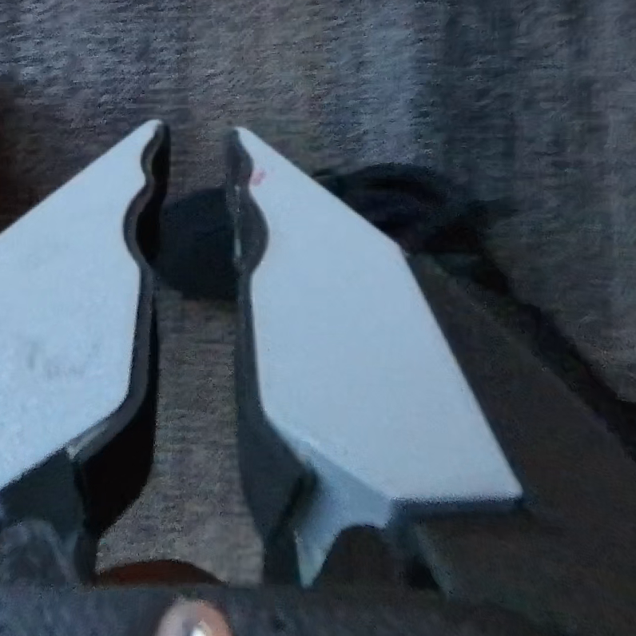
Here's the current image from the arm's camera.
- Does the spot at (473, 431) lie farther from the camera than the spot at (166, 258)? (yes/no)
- no
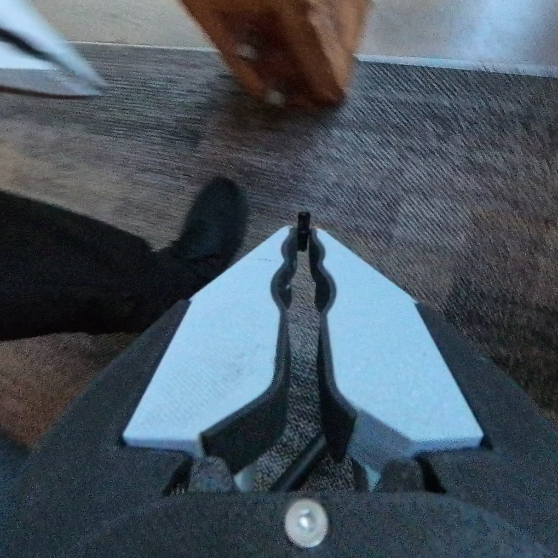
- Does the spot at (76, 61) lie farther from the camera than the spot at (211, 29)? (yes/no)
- no
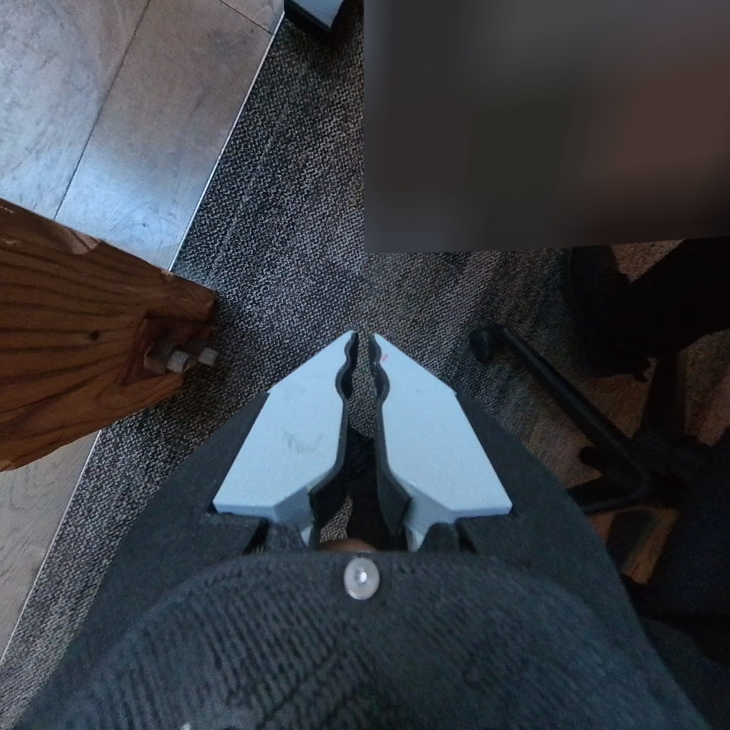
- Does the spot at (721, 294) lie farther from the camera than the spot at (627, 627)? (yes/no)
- yes
